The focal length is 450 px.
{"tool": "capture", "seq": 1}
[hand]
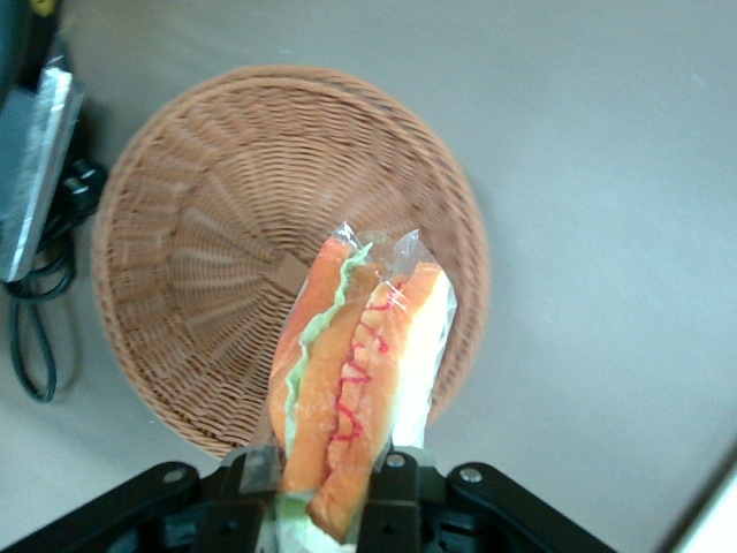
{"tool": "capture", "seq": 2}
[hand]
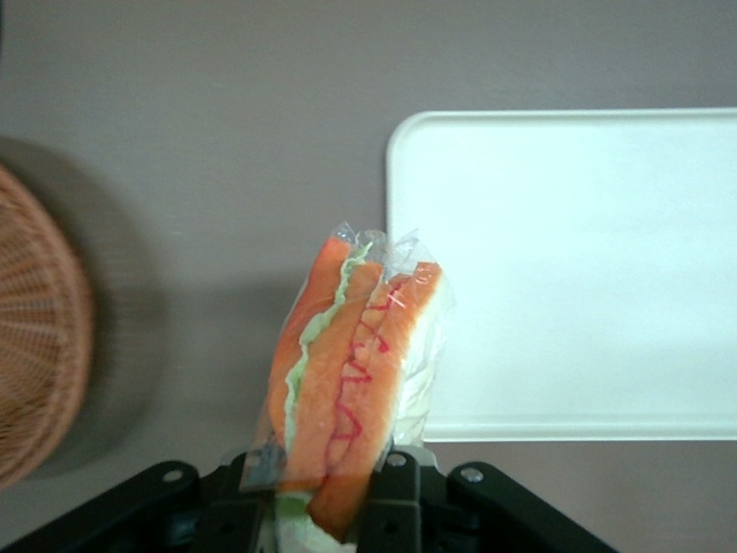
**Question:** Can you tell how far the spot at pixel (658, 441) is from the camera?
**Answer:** Depth: 38.0 centimeters.

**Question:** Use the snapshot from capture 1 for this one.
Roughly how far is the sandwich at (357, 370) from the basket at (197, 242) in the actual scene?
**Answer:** Straight line: 27.3 centimeters.

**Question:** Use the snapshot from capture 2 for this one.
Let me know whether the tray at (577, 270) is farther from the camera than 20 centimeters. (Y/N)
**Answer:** Y.

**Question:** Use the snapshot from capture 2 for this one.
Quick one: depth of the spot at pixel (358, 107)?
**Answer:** Maybe 34.5 centimeters.

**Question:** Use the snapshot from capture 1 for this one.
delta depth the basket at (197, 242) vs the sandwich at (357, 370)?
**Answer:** I'd say 22.8 centimeters.

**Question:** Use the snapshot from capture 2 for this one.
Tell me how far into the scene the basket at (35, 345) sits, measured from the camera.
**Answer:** Depth: 36.1 centimeters.

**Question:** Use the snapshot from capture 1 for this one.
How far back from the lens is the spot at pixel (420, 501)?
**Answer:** I'd say 10.5 centimeters.

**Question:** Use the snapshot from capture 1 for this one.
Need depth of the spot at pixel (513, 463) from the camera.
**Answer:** Somewhere near 36.7 centimeters.

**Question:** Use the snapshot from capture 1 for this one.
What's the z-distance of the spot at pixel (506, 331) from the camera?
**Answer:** I'd say 35.3 centimeters.

